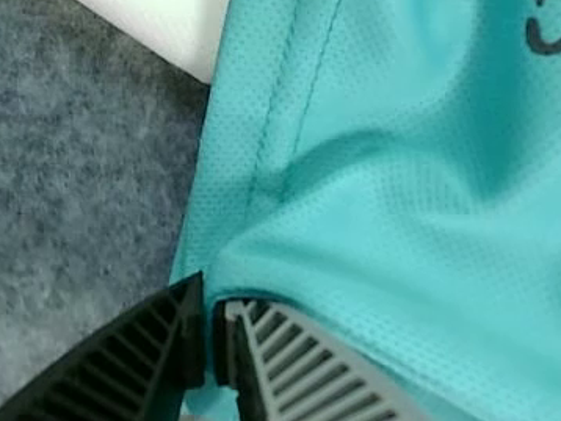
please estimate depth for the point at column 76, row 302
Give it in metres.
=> 0.142
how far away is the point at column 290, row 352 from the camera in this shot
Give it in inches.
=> 4.2
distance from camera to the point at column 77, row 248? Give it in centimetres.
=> 14.2
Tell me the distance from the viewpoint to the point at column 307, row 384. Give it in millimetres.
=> 99
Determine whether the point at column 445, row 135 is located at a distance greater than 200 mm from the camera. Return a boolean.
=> False
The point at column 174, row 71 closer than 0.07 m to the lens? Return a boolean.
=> False
